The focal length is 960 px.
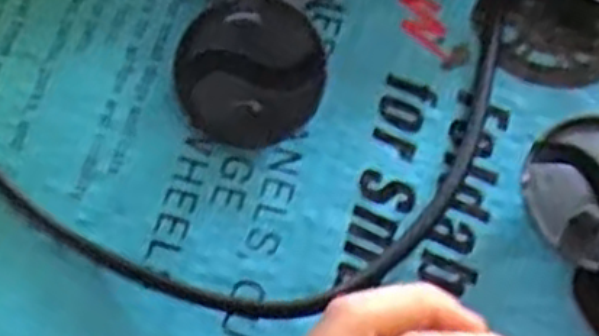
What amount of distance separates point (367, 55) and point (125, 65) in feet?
0.31

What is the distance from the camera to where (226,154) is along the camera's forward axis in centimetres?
35.4

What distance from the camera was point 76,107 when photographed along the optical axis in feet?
1.18

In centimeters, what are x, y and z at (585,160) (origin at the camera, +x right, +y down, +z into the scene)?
(10.1, -0.3, 34.2)

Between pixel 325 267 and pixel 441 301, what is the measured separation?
6.0cm

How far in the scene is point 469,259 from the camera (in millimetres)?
346

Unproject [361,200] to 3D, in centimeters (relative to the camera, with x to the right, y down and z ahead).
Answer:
(2.3, 1.2, 35.1)

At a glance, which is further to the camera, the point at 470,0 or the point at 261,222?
the point at 470,0

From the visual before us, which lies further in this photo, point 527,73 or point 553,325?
point 527,73

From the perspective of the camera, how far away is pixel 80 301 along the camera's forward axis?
0.33m

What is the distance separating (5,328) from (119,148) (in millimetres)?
76

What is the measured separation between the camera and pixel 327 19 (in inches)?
14.90

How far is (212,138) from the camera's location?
1.165ft

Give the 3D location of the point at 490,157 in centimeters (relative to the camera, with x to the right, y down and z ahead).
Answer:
(7.1, -0.4, 35.9)

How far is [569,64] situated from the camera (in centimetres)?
37.7

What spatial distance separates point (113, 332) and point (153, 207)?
47mm

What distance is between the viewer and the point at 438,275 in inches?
13.47

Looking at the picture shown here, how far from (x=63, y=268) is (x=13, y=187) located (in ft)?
0.12

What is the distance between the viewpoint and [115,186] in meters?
0.35

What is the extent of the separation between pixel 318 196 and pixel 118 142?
0.08 meters

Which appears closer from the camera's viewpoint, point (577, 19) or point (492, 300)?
point (492, 300)
